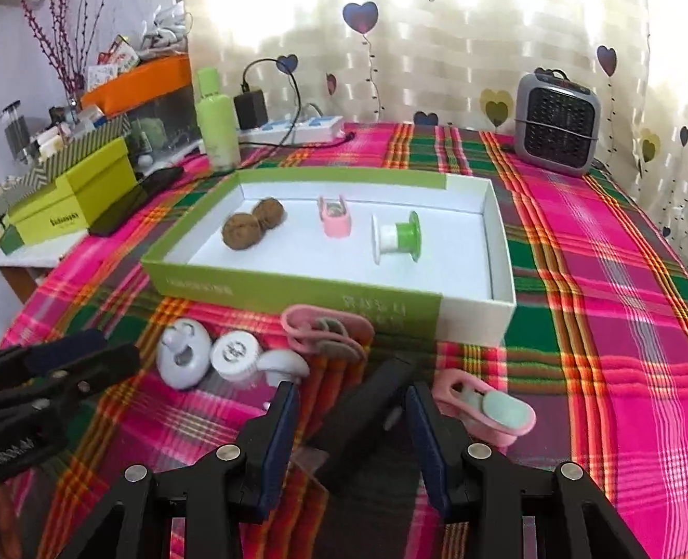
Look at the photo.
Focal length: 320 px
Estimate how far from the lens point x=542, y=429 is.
Roughly 12.0cm.
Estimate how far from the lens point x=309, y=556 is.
Roughly 9.1cm.
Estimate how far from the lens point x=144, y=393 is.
Roughly 15.6cm.
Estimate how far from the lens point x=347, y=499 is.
Roughly 11.0cm.
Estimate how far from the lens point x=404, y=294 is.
Roughly 15.1cm.
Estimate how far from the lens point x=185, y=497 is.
Roughly 5.8cm.
